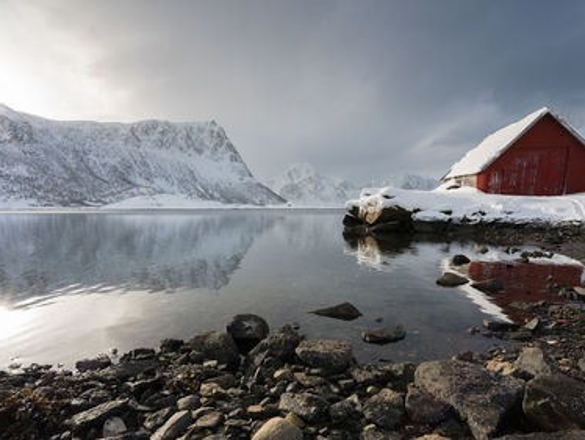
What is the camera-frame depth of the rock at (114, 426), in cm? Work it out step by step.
Edge pixels: (102, 428), (127, 428)
Actual size across the view ≈ 35.5 cm
Size in pixels = 127 - 102 = 25 px
Focal length ≈ 290 px
Distance from the camera = focal length * actual size / size in pixels = 290 * 35.5 / 25 = 411.8 cm
